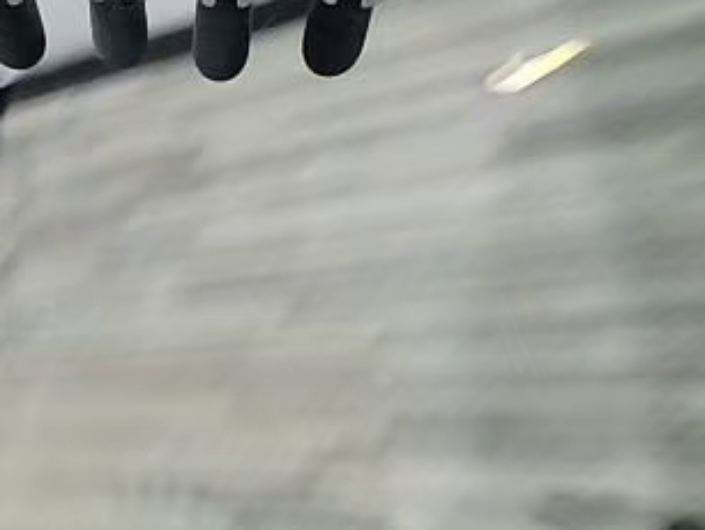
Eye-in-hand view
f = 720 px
- How far off is point column 602, row 201 from whoever took this picture in centimetres?
- Approximately 71.3 cm.
- Give me the depth of point column 259, row 422. Answer in centimetres.
- Approximately 72.7 cm.
- I'm trying to tell which is farther from the camera, point column 217, row 450 or point column 44, row 300.
- Point column 44, row 300.
- Work out how far point column 496, row 289 is from the camera's viewpoint. Answer in centimetres.
- Approximately 71.6 cm.
- how far away is point column 531, row 266 from the camera in this shot
Answer in centimetres.
- Approximately 71.3 cm.
- Estimate the camera's range to point column 360, row 12. Answer in centimetres.
- Approximately 16.3 cm.
- How far does point column 217, row 450 sit from point column 602, row 201 in centimetres?
- Approximately 42.1 cm.
